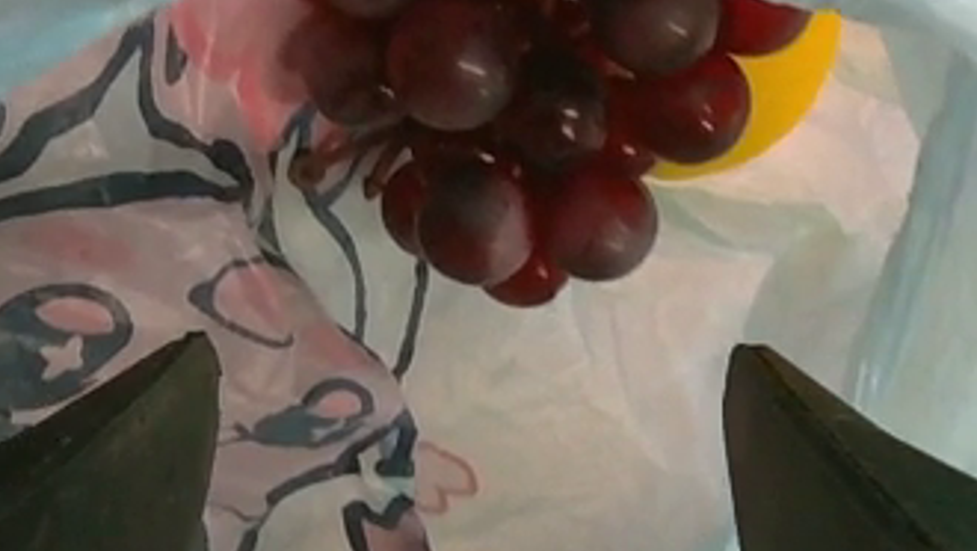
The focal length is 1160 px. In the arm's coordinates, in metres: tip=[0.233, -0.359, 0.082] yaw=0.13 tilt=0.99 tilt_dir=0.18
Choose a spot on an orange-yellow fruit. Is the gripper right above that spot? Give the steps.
Orange-yellow fruit: at (783, 78)
Going straight down, the gripper lands at: (152, 189)
Error right in the picture ≈ 0.093 m
Error up in the picture ≈ -0.016 m, after correcting for the viewing angle (in raw pixels, the point is above the landing spot)
Picture right, in the arm's axes = (cos(yaw), sin(yaw)) = (cos(0.13), sin(0.13)) = (0.992, 0.130)
Picture up, in the arm's axes = (-sin(yaw), cos(yaw)) = (-0.130, 0.992)
Move = error right × picture right + error up × picture up = 0.093 × (0.992, 0.130) + (-0.016) × (-0.130, 0.992) = (0.094, -0.004) m
Target = tip + move = (0.233, -0.359) + (0.094, -0.004) = (0.327, -0.363) m
Distance to move = √(0.094² + (-0.004)²) = 0.094 m
Lined up (within 0.02 m)? 0.094 ≥ 0.02, so no
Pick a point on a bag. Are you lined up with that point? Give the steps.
Bag: at (537, 445)
Going straight down, the gripper lands at: (152, 189)
Error right in the picture ≈ 0.060 m
Error up in the picture ≈ -0.127 m
Picture right, in the arm's axes = (cos(yaw), sin(yaw)) = (cos(0.13), sin(0.13)) = (0.992, 0.130)
Picture up, in the arm's axes = (-sin(yaw), cos(yaw)) = (-0.130, 0.992)
Move = error right × picture right + error up × picture up = 0.060 × (0.992, 0.130) + (-0.127) × (-0.130, 0.992) = (0.076, -0.118) m
Target = tip + move = (0.233, -0.359) + (0.076, -0.118) = (0.309, -0.477) m
Distance to move = √(0.076² + (-0.118)²) = 0.140 m
Lined up (within 0.02 m)? 0.140 ≥ 0.02, so no
